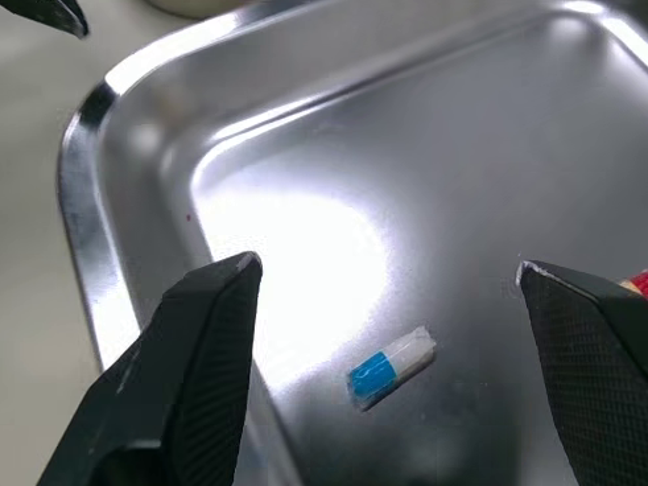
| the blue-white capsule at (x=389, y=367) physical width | 1.0 centimeters. |
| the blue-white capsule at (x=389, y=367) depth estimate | 13.2 centimeters. |
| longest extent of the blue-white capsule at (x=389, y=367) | 2.6 centimeters. |
